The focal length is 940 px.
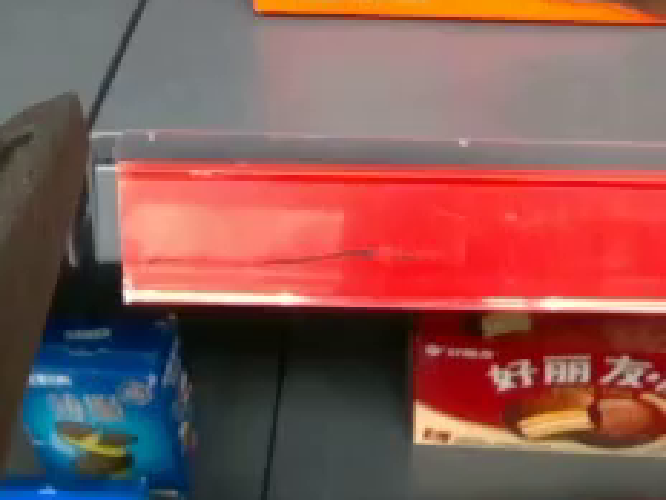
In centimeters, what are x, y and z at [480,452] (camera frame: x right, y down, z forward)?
(10.6, 14.3, 67.7)

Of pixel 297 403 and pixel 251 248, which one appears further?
pixel 297 403

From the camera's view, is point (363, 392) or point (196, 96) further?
point (363, 392)

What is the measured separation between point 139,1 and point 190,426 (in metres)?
0.413

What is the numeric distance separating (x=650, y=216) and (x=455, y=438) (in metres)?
0.449

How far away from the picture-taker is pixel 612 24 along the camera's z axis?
0.306 metres

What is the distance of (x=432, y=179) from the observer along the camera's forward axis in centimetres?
26.1

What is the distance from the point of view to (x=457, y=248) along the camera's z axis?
270 mm

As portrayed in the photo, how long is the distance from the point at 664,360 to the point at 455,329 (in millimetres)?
140

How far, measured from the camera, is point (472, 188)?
26.1 centimetres

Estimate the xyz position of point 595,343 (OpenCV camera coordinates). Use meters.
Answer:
(0.172, 0.060, 0.612)

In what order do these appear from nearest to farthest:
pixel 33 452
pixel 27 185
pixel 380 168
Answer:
pixel 27 185 → pixel 380 168 → pixel 33 452

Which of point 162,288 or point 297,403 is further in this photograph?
point 297,403

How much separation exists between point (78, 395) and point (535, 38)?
40.8 cm

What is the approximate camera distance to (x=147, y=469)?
0.650 metres

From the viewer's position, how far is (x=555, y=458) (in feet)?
2.198

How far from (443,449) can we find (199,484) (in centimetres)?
17.2

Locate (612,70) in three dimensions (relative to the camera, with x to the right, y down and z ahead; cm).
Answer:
(8.8, -5.7, 28.7)

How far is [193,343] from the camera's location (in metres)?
0.745

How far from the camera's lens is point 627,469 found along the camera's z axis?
66.2 centimetres

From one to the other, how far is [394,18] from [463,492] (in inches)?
16.93

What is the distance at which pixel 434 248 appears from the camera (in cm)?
27.1

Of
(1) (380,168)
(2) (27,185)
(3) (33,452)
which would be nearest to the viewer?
(2) (27,185)
